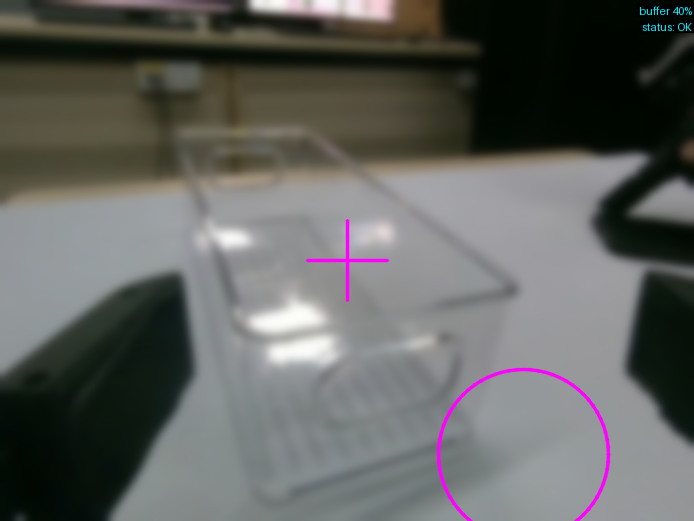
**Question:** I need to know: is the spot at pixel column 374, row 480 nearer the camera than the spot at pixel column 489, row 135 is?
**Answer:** yes

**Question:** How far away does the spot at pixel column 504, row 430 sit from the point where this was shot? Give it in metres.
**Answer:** 0.204

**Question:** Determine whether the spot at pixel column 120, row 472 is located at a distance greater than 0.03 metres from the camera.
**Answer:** yes

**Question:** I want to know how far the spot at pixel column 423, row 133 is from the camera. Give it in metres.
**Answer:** 1.912

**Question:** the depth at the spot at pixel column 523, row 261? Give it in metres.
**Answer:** 0.354

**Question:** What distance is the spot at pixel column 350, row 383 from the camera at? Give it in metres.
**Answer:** 0.223

